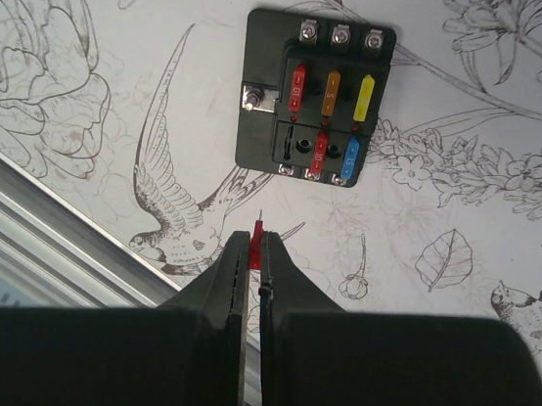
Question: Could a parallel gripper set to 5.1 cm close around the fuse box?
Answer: nope

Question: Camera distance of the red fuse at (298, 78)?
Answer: 16.8 cm

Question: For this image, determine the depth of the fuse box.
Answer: 17.5 cm

